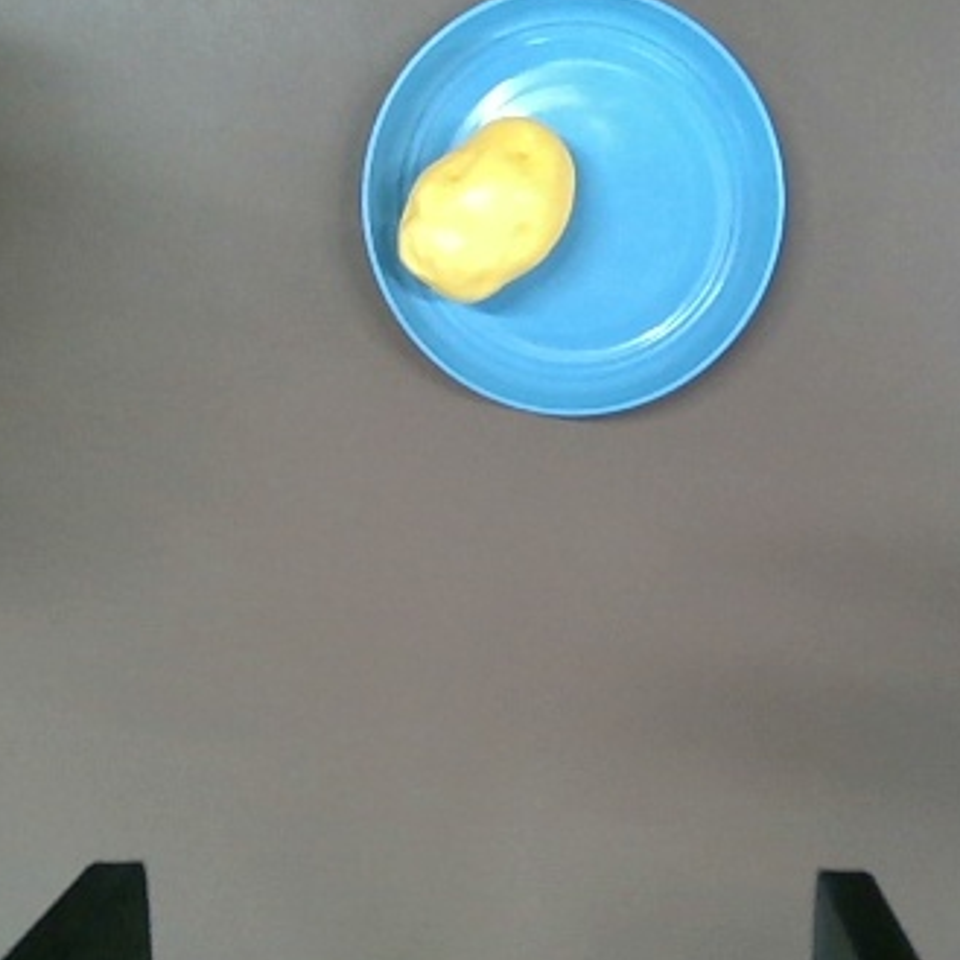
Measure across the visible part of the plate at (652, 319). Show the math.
Real span ~ 20.1 cm
Edge pixels: (360, 199), (786, 199)
Apparent span = 786 - 360 = 426 px
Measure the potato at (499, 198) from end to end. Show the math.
Real span ~ 9.0 cm
Edge pixels: (419, 279), (559, 139)
Apparent span = sqrt((559 - 419)**2 + (279 - 139)**2) = 198 px
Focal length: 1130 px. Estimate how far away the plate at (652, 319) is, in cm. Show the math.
Depth = focal length * real span / apparent span = 1130 * 20.1 / 426 = 53.3 cm
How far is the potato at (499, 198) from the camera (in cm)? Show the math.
Depth = focal length * real span / apparent span = 1130 * 9.0 / 198 = 51.4 cm
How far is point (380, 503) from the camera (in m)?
0.590
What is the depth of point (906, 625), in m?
0.597
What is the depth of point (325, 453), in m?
0.585
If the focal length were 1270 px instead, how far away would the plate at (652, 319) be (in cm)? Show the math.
Depth = focal length * real span / apparent span = 1270 * 20.1 / 426 = 59.9 cm
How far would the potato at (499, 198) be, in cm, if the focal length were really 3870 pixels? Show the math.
Depth = focal length * real span / apparent span = 3870 * 9.0 / 198 = 175.9 cm
